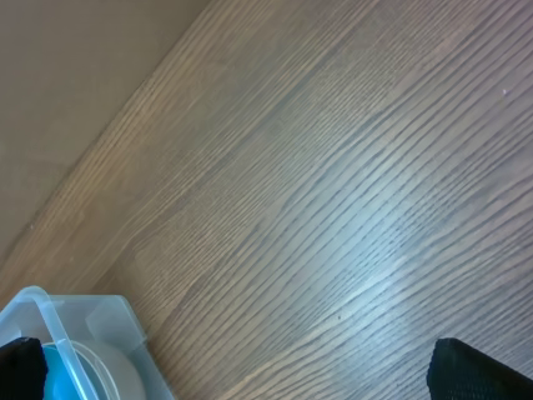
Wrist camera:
Question: Is the container at (86, 326) sitting left or right of the fingertips?
Answer: Left

Question: The container at (86, 326) — depth? In cm, please.
Answer: About 47.8 cm

